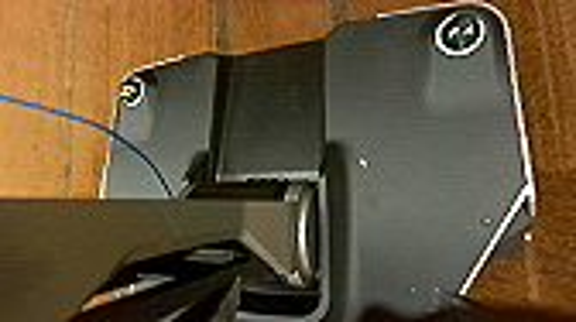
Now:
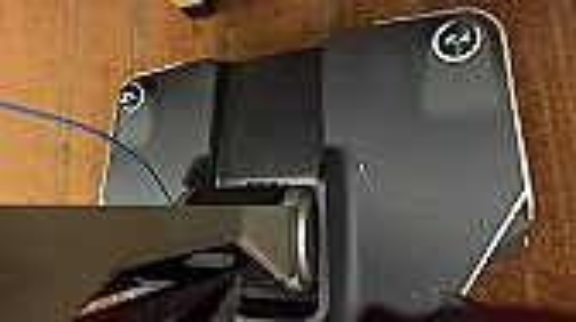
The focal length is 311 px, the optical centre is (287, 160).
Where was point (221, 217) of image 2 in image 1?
on the gripper
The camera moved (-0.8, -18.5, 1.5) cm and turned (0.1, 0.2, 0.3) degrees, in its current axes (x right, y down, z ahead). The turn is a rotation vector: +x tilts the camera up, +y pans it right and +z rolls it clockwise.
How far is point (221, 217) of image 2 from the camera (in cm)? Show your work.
Same point in image 1: it moves with the camera, so can't triangulate
Depth ≈ 25.1 cm
